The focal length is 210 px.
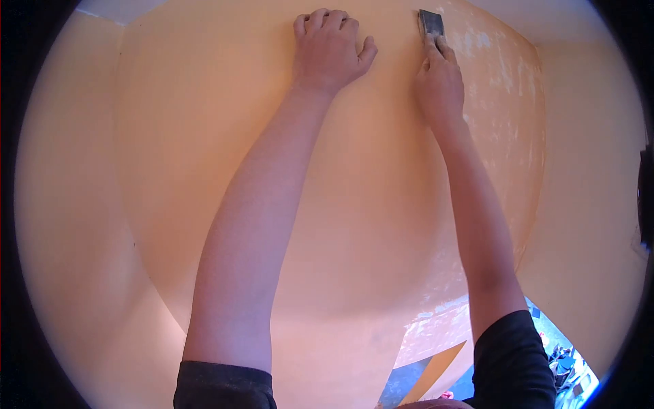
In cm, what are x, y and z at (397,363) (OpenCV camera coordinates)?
(25.0, 65.6, 61.6)

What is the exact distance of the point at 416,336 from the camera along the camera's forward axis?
560 mm

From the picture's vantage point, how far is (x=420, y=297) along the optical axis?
1.360ft

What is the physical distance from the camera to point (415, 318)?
435 millimetres

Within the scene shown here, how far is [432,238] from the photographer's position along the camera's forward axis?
0.372 m

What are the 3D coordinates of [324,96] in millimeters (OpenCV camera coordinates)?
(-12, -115, 216)

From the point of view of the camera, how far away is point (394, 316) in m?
0.425

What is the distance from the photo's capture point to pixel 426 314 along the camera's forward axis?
439 millimetres

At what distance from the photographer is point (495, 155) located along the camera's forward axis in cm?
33.0

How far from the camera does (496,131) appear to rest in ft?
1.038

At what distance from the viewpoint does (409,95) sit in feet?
0.896
